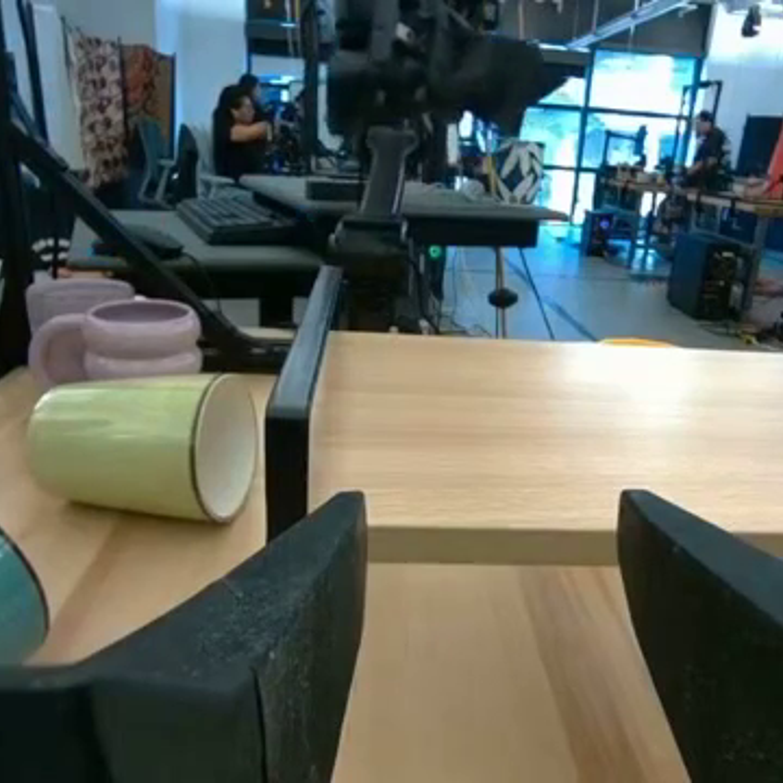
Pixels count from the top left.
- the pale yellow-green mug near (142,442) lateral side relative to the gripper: left
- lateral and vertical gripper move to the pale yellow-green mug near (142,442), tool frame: left: 18.7 cm and down: 12.0 cm
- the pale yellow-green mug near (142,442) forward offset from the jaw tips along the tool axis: 28.9 cm
